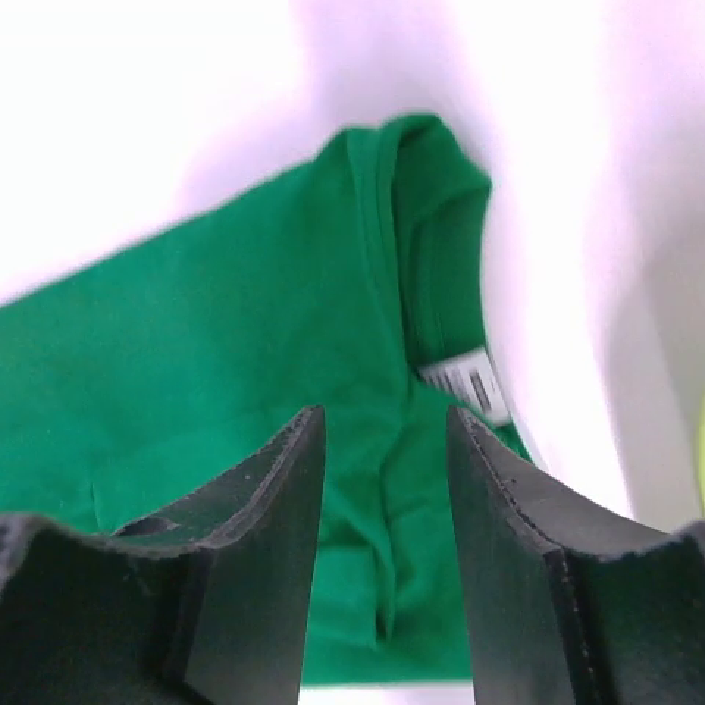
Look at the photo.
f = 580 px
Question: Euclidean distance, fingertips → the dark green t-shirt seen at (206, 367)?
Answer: About 15.1 centimeters straight-line.

